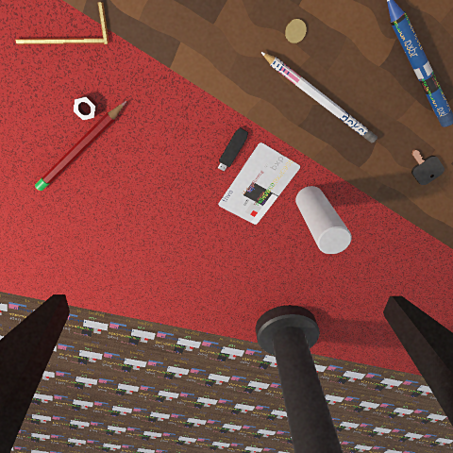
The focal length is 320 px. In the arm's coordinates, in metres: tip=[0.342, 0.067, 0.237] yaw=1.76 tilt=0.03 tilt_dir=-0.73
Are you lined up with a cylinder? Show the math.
Cylinder: at (323, 221)
Going straight down, the gripper lands at: (213, 106)
Gap right in the picture ≈ 0.104 m
Gap up in the picture ≈ -0.085 m
Picture right, in the arm's axes = (cos(yaw), sin(yaw)) = (cos(1.76), sin(1.76)) = (-0.188, 0.982)
Picture up, in the arm's axes = (-sin(yaw), cos(yaw)) = (-0.982, -0.188)
Move = gap right * picture right + gap up * picture up = 0.104 * (-0.188, 0.982) + (-0.085) * (-0.982, -0.188) = (0.064, 0.118) m
Target = tip + move = (0.342, 0.067) + (0.064, 0.118) = (0.406, 0.185) m
Distance to move = sqrt(0.064^2 + 0.118^2) = 0.134 m
Lined up (within 0.02 m)? 0.134 >= 0.02, so no
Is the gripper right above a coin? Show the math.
Coin: at (295, 31)
Going straight down, the gripper lands at: (213, 106)
Gap right in the picture ≈ 0.069 m
Gap up in the picture ≈ 0.065 m
Picture right, in the arm's axes = (cos(yaw), sin(yaw)) = (cos(1.76), sin(1.76)) = (-0.188, 0.982)
Picture up, in the arm's axes = (-sin(yaw), cos(yaw)) = (-0.982, -0.188)
Move = gap right * picture right + gap up * picture up = 0.069 * (-0.188, 0.982) + 0.065 * (-0.982, -0.188) = (-0.077, 0.056) m
Target = tip + move = (0.342, 0.067) + (-0.077, 0.056) = (0.265, 0.123) m
Distance to move = sqrt((-0.077)^2 + 0.056^2) = 0.095 m
Lined up (within 0.02 m)? 0.095 >= 0.02, so no
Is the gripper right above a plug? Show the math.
Plug: at (233, 148)
Going straight down, the gripper lands at: (213, 106)
Gap right in the picture ≈ 0.022 m
Gap up in the picture ≈ -0.040 m
Picture right, in the arm's axes = (cos(yaw), sin(yaw)) = (cos(1.76), sin(1.76)) = (-0.188, 0.982)
Picture up, in the arm's axes = (-sin(yaw), cos(yaw)) = (-0.982, -0.188)
Move = gap right * picture right + gap up * picture up = 0.022 * (-0.188, 0.982) + (-0.040) * (-0.982, -0.188) = (0.035, 0.029) m
Target = tip + move = (0.342, 0.067) + (0.035, 0.029) = (0.377, 0.096) m
Distance to move = sqrt(0.035^2 + 0.029^2) = 0.045 m
Lined up (within 0.02 m)? 0.045 >= 0.02, so no
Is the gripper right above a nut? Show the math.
Nut: at (79, 109)
Going straight down, the gripper lands at: (213, 106)
Gap right in the picture ≈ -0.130 m
Gap up in the picture ≈ -0.005 m
Picture right, in the arm's axes = (cos(yaw), sin(yaw)) = (cos(1.76), sin(1.76)) = (-0.188, 0.982)
Picture up, in the arm's axes = (-sin(yaw), cos(yaw)) = (-0.982, -0.188)
Move = gap right * picture right + gap up * picture up = -0.130 * (-0.188, 0.982) + (-0.005) * (-0.982, -0.188) = (0.029, -0.127) m
Target = tip + move = (0.342, 0.067) + (0.029, -0.127) = (0.371, -0.060) m
Distance to move = sqrt(0.029^2 + (-0.127)^2) = 0.130 m
Lined up (within 0.02 m)? 0.130 >= 0.02, so no
